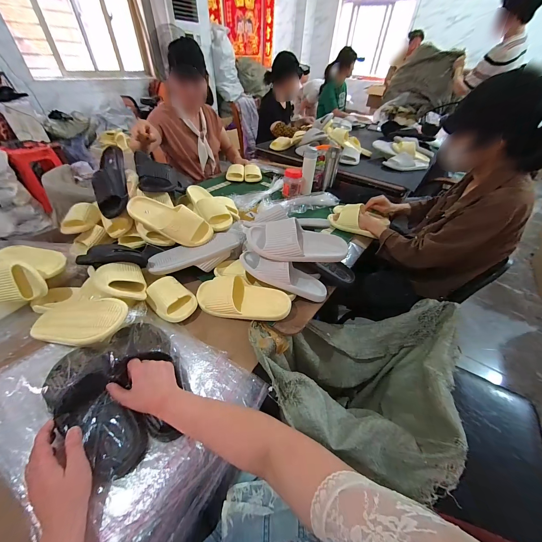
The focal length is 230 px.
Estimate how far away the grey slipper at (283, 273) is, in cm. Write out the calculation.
Opposite edges: (239, 258), (327, 291)
Physical size across the line of sight: about 26.8 cm
Size in pixels = sqrt((327 - 239)^2 + (291 - 258)^2) = 94 px
Depth = focal length * physical size / size in pixels = 230 * 26.8 / 94 = 65.6 cm
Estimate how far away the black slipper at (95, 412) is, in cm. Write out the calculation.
Opposite edges: (89, 372), (113, 480)
Physical size across the line of sight: about 20.4 cm
Size in pixels = sqrt((113 - 89)^2 + (480 - 372)^2) = 111 px
Depth = focal length * physical size / size in pixels = 230 * 20.4 / 111 = 42.3 cm
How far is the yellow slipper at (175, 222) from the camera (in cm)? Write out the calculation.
Opposite edges: (130, 199), (209, 240)
Physical size across the line of sight: about 27.9 cm
Size in pixels = sqrt((209 - 130)^2 + (240 - 199)^2) = 89 px
Depth = focal length * physical size / size in pixels = 230 * 27.9 / 89 = 72.1 cm
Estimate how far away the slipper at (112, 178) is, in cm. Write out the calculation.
Opposite edges: (106, 147), (115, 217)
Physical size across the line of sight: about 22.9 cm
Size in pixels = sqrt((115 - 106)^2 + (217 - 147)^2) = 71 px
Depth = focal length * physical size / size in pixels = 230 * 22.9 / 71 = 74.2 cm
